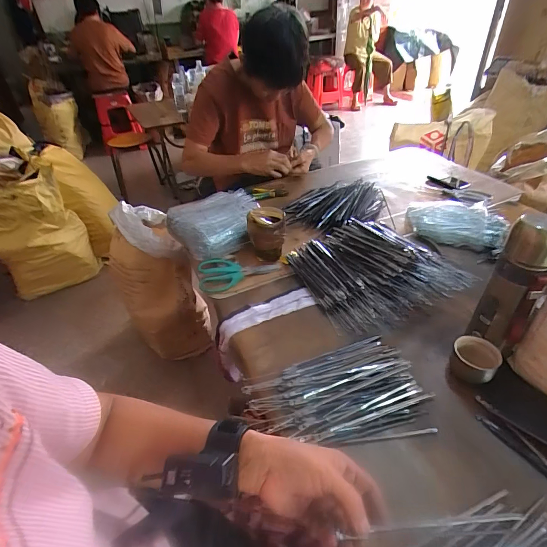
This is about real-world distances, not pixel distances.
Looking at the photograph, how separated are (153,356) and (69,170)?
3.201 ft

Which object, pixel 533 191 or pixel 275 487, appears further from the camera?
pixel 533 191

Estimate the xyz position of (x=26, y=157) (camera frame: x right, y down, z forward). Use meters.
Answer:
(-1.108, -0.521, 1.510)

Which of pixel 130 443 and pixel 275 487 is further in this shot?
pixel 130 443

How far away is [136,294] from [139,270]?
0.093 metres

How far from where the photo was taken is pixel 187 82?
2.038m

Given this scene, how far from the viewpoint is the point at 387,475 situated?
42.3cm

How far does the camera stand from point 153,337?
4.113 ft

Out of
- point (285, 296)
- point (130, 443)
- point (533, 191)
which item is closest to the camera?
point (130, 443)

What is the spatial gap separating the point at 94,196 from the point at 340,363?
1.577 metres

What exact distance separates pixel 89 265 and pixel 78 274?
0.063 m

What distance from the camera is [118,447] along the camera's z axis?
0.347 metres

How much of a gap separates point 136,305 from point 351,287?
0.845 m

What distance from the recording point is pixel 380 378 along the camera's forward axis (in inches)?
20.45

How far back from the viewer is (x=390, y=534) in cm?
37.4

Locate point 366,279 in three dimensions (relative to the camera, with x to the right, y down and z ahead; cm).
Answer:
(18.3, 1.2, 66.8)

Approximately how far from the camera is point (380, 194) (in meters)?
0.987

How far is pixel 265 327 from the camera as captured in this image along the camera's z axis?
2.078 feet

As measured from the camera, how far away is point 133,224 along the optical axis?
110.0 cm

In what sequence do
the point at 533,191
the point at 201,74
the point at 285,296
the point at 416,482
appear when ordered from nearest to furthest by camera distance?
the point at 416,482 → the point at 285,296 → the point at 533,191 → the point at 201,74

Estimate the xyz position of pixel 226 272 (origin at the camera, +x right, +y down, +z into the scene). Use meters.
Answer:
(-0.105, -0.001, 0.756)

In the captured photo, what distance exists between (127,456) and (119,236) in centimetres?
93.2
